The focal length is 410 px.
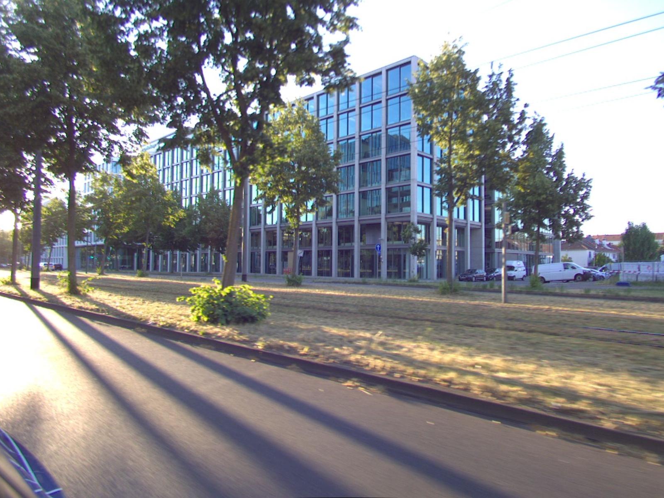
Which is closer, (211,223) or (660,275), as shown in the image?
(660,275)

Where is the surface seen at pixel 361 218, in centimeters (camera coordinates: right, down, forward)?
(369, -360, 5097)

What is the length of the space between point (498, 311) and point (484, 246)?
4854 centimetres

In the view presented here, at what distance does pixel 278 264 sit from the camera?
201 feet

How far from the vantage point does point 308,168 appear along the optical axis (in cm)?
2171

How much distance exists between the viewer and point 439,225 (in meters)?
52.0

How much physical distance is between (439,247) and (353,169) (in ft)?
47.5

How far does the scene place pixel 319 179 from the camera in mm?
21833

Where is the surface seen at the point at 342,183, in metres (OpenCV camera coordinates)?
(0.62, -3.51, 22.82)

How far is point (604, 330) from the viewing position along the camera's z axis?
293 inches

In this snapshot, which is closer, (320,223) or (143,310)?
(143,310)

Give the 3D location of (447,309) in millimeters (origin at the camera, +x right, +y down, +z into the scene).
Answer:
(3258, 1643, 11474)

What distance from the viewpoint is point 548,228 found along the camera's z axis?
2606cm

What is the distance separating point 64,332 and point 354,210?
44110mm

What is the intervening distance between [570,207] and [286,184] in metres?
17.1

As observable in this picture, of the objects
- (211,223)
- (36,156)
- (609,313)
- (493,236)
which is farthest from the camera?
(493,236)

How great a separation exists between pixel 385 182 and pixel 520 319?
133 ft

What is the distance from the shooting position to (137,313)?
1045 cm

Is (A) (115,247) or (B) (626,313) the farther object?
(A) (115,247)

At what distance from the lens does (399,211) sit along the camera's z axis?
4741 centimetres

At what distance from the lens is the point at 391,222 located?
160ft

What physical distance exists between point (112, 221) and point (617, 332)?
48367 mm

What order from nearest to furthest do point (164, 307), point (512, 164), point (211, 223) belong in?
point (164, 307) < point (512, 164) < point (211, 223)
